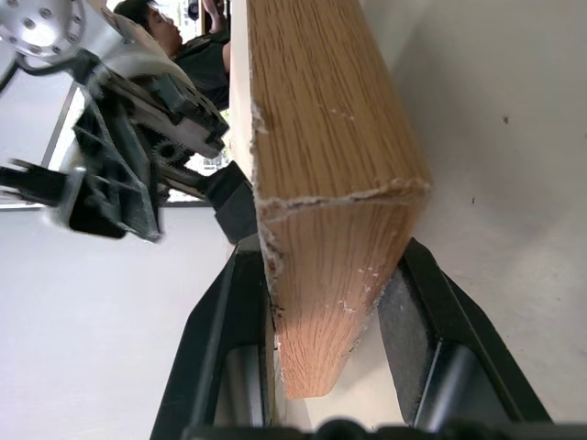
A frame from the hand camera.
distance camera to the spot at pixel x=366, y=216 (millimetres): 63
point-to-point distance the spot at pixel x=359, y=252–the spot at pixel x=28, y=185 (millimetres): 197
farther item, the spot at pixel x=316, y=124 vs the spot at pixel x=150, y=102: spot at pixel x=150, y=102
closest to lens, the spot at pixel x=438, y=415 or the spot at pixel x=357, y=33: spot at pixel x=438, y=415
farthest of the spot at pixel x=359, y=252 and the spot at pixel x=28, y=185: spot at pixel x=28, y=185
